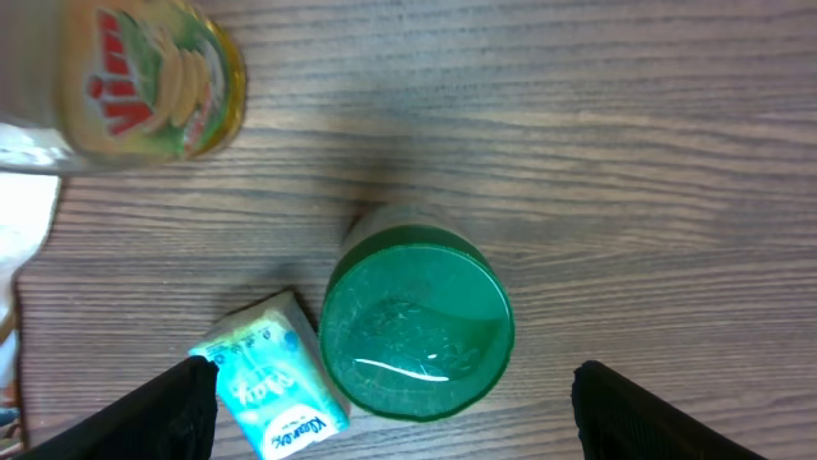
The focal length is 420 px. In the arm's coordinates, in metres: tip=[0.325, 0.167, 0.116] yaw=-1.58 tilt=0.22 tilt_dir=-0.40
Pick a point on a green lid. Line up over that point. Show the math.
Green lid: at (418, 318)
Where the gripper would land: (396, 317)
Gap right in the picture: about 0.006 m
Gap up in the picture: about -0.001 m
Picture right, in the arm's axes = (cos(yaw), sin(yaw)) = (cos(-1.58), sin(-1.58)) = (-0.009, -1.000)
Picture up, in the arm's axes = (-sin(yaw), cos(yaw)) = (1.000, -0.009)
Move = gap right * picture right + gap up * picture up = 0.006 * (-0.009, -1.000) + (-0.001) * (1.000, -0.009) = (-0.001, -0.006) m
New position = tip + move = (0.325, 0.167) + (-0.001, -0.006) = (0.324, 0.161) m
Length of the move = sqrt((-0.001)^2 + (-0.006)^2) = 0.006 m
Lined up before moving (within 0.02 m)? 0.006 < 0.02, so yes
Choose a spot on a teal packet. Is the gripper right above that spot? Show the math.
Teal packet: at (287, 406)
Where the gripper would land: (396, 317)
Gap right in the picture: about -0.050 m
Gap up in the picture: about -0.075 m
Picture right, in the arm's axes = (cos(yaw), sin(yaw)) = (cos(-1.58), sin(-1.58)) = (-0.009, -1.000)
Picture up, in the arm's axes = (-sin(yaw), cos(yaw)) = (1.000, -0.009)
Move = gap right * picture right + gap up * picture up = -0.050 * (-0.009, -1.000) + (-0.075) * (1.000, -0.009) = (-0.075, 0.051) m
New position = tip + move = (0.325, 0.167) + (-0.075, 0.051) = (0.250, 0.218) m
Length of the move = sqrt((-0.075)^2 + 0.051^2) = 0.091 m
Lined up (within 0.02 m)? 0.091 >= 0.02, so no
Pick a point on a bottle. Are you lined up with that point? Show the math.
Bottle: at (123, 78)
Where the gripper would land: (396, 317)
Gap right in the picture: about -0.071 m
Gap up in the picture: about 0.068 m
Picture right, in the arm's axes = (cos(yaw), sin(yaw)) = (cos(-1.58), sin(-1.58)) = (-0.009, -1.000)
Picture up, in the arm's axes = (-sin(yaw), cos(yaw)) = (1.000, -0.009)
Move = gap right * picture right + gap up * picture up = -0.071 * (-0.009, -1.000) + 0.068 * (1.000, -0.009) = (0.069, 0.070) m
New position = tip + move = (0.325, 0.167) + (0.069, 0.070) = (0.394, 0.237) m
Length of the move = sqrt(0.069^2 + 0.070^2) = 0.098 m
Lined up (within 0.02 m)? 0.098 >= 0.02, so no
